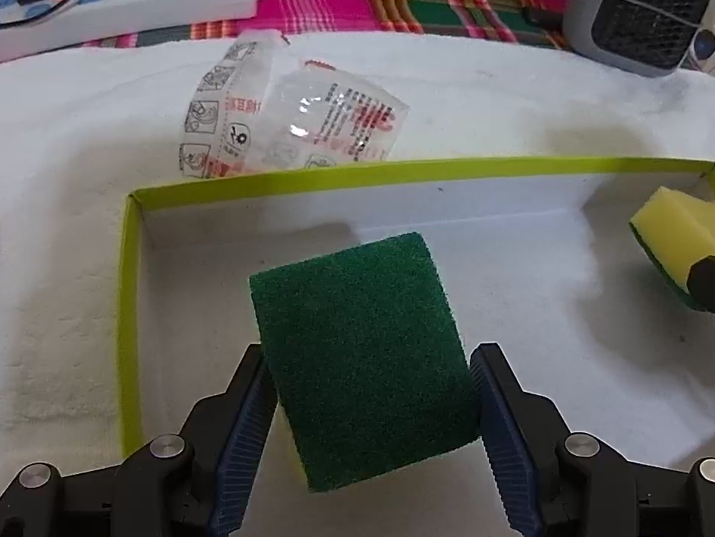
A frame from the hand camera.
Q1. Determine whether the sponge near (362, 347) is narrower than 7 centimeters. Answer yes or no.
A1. Yes.

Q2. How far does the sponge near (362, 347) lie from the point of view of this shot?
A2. 10.4 centimeters.

